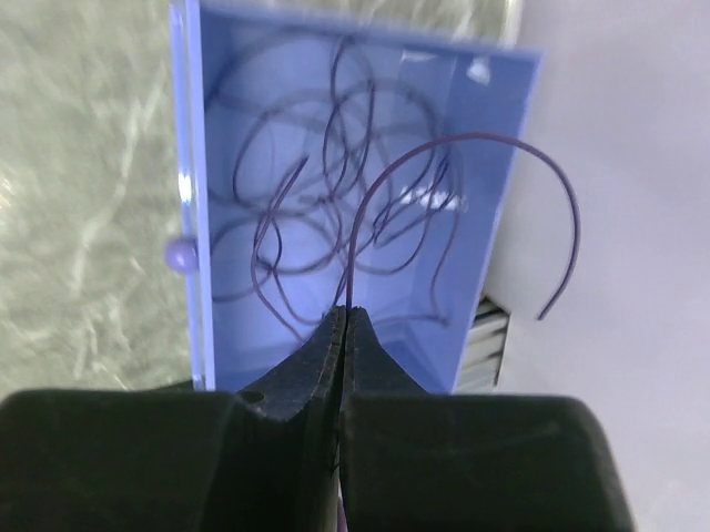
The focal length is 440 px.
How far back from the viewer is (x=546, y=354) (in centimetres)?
39.0

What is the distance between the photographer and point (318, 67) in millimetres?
236

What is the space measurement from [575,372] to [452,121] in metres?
0.237

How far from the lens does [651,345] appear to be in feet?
0.980

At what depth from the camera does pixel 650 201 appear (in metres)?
0.277

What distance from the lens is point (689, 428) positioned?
0.948 ft

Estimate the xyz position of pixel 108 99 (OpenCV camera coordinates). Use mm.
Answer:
(-121, -78, 204)

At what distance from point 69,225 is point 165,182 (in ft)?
0.170

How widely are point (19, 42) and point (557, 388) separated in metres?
0.432

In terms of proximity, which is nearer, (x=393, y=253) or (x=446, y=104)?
(x=446, y=104)

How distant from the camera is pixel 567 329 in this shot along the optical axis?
36.2cm

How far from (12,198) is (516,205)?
34.8cm

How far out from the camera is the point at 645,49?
0.260 metres

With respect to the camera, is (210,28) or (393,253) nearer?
(210,28)

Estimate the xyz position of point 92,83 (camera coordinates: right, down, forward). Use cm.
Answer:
(-12.5, -8.3, 19.9)

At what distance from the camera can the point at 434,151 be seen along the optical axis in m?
0.292

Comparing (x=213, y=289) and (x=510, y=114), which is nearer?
(x=510, y=114)

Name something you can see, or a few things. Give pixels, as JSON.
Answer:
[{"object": "purple wire", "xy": [472, 137]}, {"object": "blue bin", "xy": [189, 166]}]
